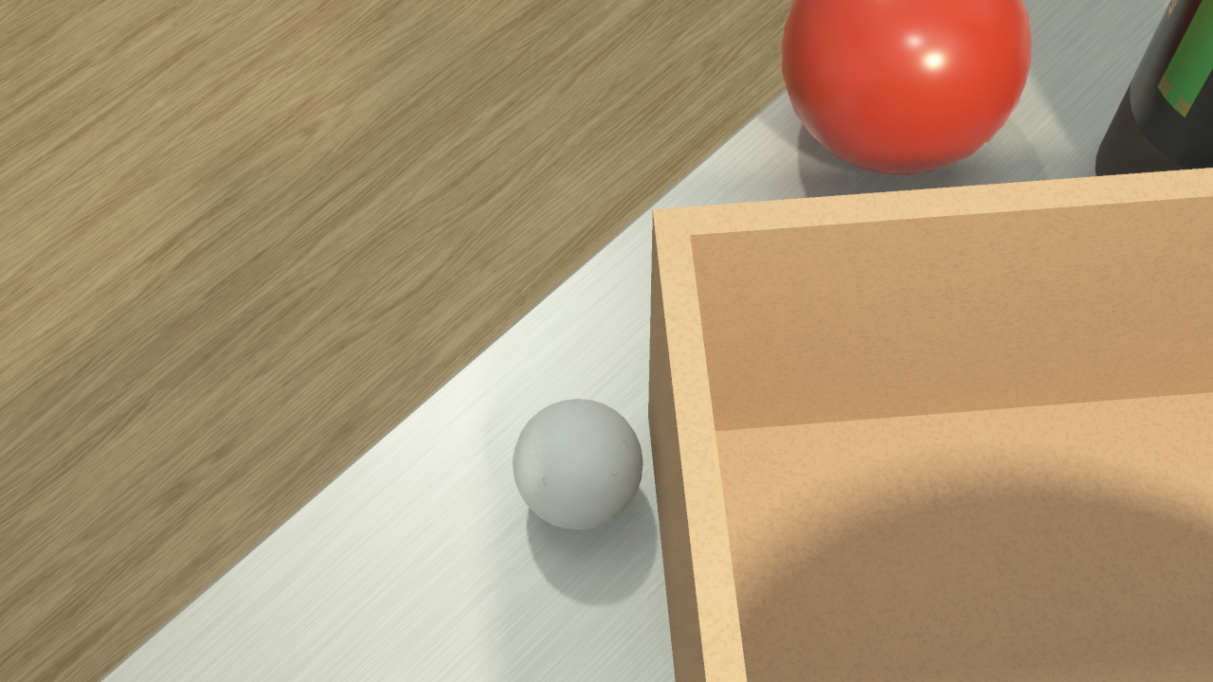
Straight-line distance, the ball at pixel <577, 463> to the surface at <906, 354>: 10 centimeters.
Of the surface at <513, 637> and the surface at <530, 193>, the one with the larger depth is the surface at <530, 193>.
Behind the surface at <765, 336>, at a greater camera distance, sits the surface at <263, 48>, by 131 centimeters.
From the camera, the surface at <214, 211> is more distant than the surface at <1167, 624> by 118 centimeters.
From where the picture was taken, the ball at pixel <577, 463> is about 40 centimeters away.
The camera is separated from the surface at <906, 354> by 41 centimeters.
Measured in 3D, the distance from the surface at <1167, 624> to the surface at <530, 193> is 124 centimeters.
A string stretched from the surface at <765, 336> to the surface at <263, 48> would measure 144 centimeters.
